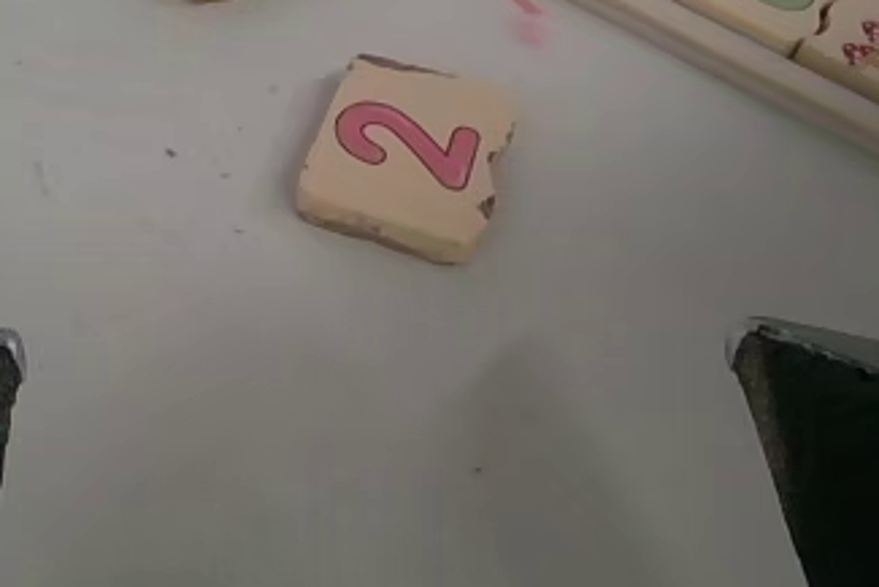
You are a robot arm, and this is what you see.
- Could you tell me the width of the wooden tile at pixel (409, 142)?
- 26 mm
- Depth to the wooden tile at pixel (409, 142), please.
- 157 mm
